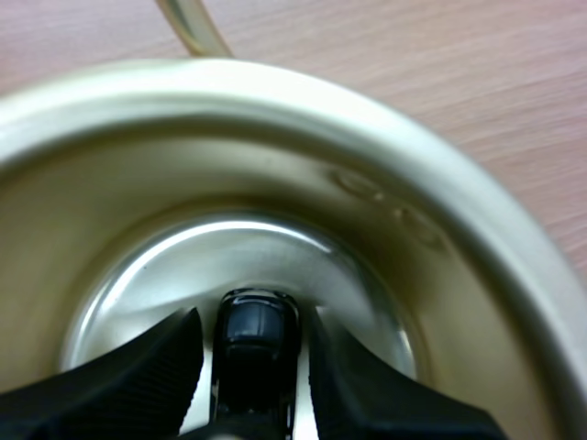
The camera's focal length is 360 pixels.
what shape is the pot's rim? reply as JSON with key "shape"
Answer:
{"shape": "round"}
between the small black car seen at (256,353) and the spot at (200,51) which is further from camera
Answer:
spot at (200,51)
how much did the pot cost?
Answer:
Can't tell the price from a photo.
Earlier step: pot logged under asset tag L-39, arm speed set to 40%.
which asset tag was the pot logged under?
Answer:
Tag L-39
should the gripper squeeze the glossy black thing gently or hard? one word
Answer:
Gently
